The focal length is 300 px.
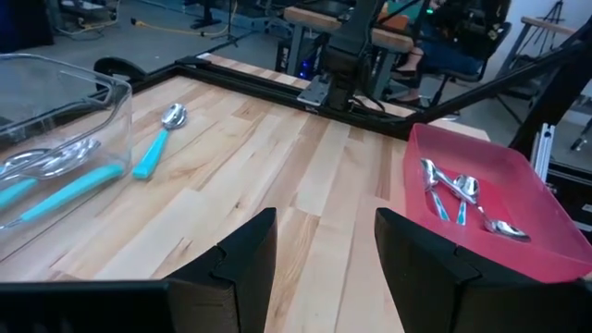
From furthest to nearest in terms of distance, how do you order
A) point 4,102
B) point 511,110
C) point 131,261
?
point 511,110 → point 4,102 → point 131,261

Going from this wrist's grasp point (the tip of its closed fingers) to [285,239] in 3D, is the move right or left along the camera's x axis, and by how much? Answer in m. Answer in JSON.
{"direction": "left", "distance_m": 0.026}

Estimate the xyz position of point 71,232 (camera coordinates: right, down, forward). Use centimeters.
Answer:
(-22.8, 6.3, 29.7)

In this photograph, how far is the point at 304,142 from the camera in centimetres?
52.8

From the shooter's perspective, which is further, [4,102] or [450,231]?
[4,102]

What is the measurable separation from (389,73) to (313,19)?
58.0 centimetres

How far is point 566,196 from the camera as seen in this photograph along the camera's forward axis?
57.5 cm

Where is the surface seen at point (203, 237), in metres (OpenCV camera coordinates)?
(-0.103, 0.073, 0.323)

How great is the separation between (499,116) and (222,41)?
344.9 cm

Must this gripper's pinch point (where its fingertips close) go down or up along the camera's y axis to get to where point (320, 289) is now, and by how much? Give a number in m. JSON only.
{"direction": "down", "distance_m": 0.100}

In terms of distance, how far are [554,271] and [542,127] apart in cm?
32.8

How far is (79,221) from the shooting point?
1.016ft

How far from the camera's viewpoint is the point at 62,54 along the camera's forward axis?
2639 millimetres

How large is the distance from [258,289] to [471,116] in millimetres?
3704

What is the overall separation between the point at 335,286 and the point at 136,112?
1.411ft

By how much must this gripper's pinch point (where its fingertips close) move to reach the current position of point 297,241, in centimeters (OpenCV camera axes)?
(-1.2, 6.4, 23.3)

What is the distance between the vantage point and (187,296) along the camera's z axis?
4.0 cm

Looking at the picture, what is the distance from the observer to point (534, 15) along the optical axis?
12.769 ft

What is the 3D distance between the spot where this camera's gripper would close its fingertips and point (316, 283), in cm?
21.6

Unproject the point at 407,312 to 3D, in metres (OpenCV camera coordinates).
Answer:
(0.030, 0.039, 0.082)

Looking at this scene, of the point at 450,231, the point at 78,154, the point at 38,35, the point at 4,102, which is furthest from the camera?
the point at 38,35

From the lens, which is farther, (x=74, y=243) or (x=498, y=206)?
(x=498, y=206)

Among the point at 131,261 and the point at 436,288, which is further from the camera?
the point at 131,261

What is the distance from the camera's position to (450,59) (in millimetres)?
2029

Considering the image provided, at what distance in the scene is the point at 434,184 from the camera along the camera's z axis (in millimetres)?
488

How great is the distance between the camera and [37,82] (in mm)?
402

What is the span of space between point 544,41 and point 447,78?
2.860 meters
